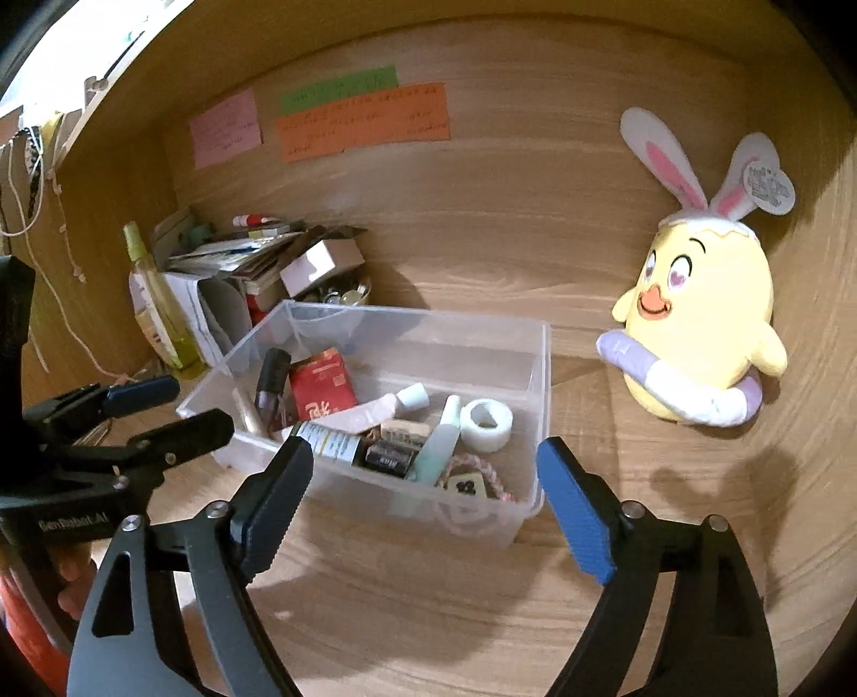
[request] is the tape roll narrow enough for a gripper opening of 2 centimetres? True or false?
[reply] false
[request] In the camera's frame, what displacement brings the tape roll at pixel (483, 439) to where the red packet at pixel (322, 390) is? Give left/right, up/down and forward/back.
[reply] left 13.5 centimetres, up 3.0 centimetres and forward 5.5 centimetres
